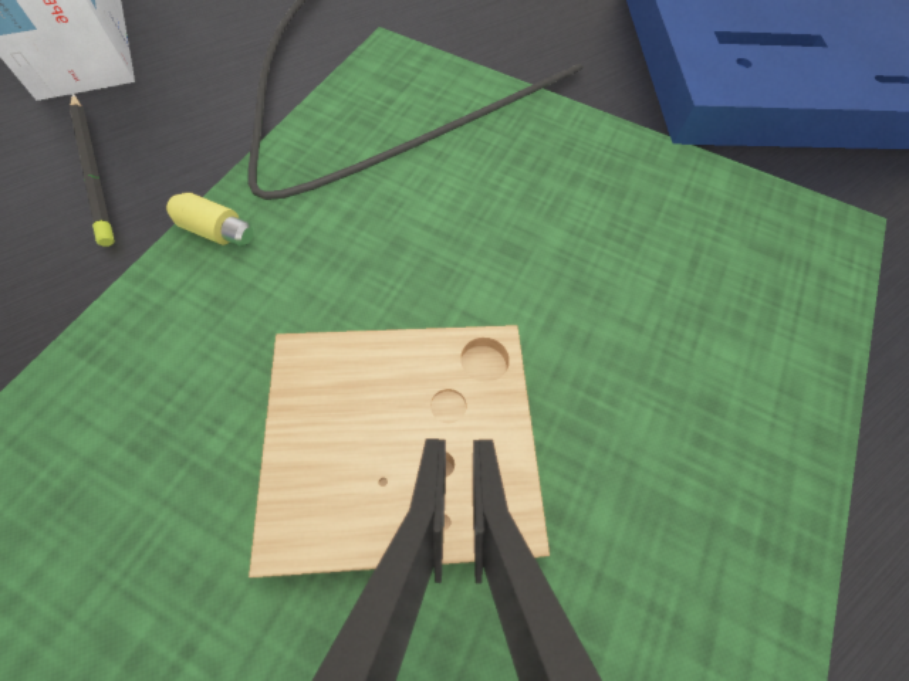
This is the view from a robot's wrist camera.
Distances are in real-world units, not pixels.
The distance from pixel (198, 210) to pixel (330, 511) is 184 mm.
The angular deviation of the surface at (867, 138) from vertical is 0 deg.
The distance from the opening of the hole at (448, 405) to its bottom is 3 mm.
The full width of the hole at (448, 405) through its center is 17 mm.
